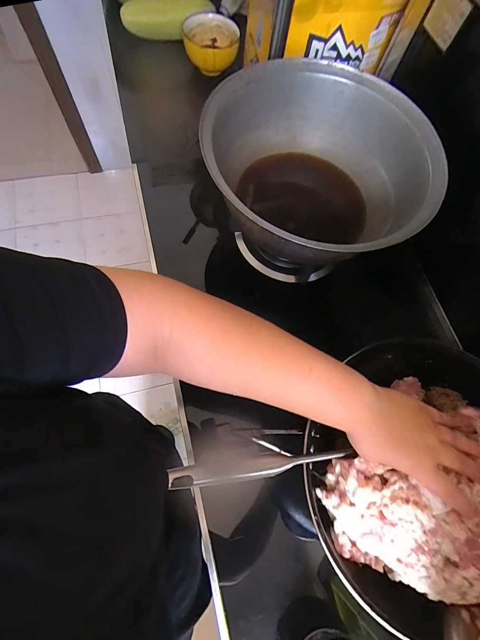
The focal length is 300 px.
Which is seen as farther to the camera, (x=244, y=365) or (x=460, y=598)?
(x=460, y=598)

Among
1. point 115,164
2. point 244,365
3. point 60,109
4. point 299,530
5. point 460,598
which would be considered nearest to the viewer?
point 244,365

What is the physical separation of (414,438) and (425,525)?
0.093 metres

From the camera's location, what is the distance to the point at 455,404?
1.247ft

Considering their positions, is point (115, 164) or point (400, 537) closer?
point (400, 537)

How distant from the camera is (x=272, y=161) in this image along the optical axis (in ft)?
1.845

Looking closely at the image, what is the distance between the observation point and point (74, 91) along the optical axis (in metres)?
1.415

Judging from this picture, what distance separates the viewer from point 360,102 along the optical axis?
50.9cm

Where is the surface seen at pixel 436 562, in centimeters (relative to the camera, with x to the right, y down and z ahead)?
(19.4, 23.9, 29.4)

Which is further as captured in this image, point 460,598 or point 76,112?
point 76,112

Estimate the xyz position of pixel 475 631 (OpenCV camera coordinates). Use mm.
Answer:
(222, 294, 282)

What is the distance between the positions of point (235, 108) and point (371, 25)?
394 millimetres

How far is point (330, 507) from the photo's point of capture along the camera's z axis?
33.6 centimetres

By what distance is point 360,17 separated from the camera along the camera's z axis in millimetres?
561

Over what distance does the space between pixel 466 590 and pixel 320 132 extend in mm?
665

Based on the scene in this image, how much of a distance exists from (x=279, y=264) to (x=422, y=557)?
1.480 feet

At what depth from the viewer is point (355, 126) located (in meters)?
0.534

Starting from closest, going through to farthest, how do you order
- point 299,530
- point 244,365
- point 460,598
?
point 244,365 → point 460,598 → point 299,530

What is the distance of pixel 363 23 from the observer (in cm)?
57.6

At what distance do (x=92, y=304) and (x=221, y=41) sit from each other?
90.1 cm

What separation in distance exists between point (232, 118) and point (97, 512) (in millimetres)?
520

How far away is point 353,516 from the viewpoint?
0.321 metres

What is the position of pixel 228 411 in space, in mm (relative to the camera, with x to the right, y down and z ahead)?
(-26, 206, 674)
